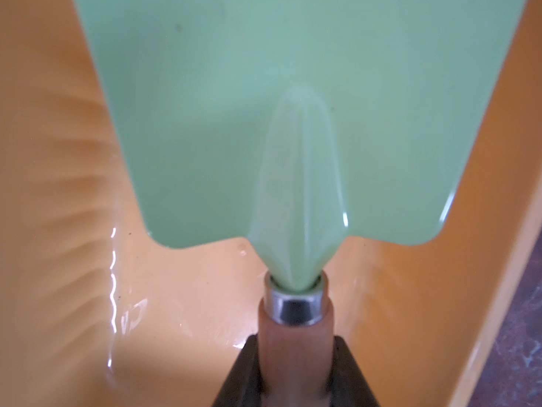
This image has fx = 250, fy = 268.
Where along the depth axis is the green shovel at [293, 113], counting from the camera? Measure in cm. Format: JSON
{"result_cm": 5.5}
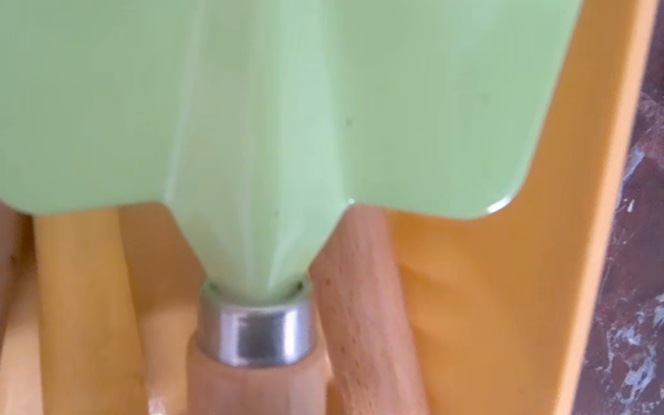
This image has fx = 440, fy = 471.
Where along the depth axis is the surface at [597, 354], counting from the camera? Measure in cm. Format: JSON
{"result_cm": 23.9}
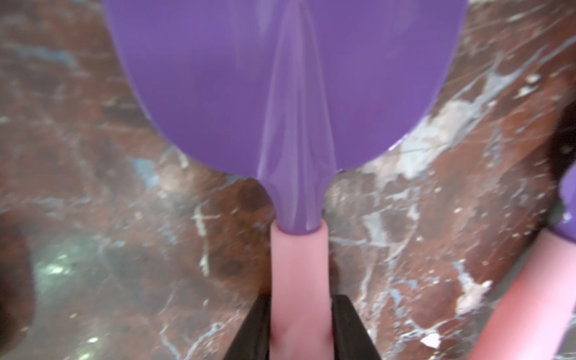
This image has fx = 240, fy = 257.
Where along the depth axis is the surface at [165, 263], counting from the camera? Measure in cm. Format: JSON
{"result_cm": 8.4}
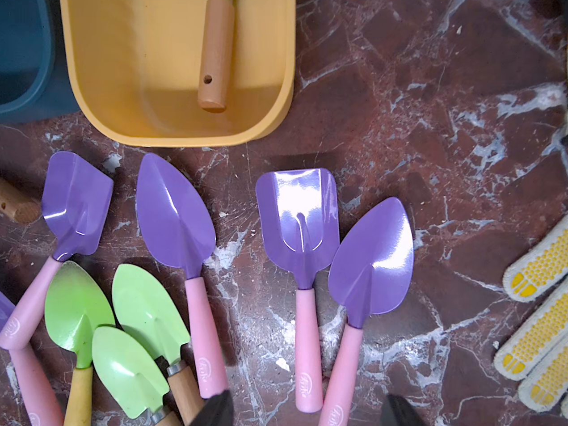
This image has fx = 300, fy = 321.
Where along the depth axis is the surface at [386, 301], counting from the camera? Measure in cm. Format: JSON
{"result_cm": 26.6}
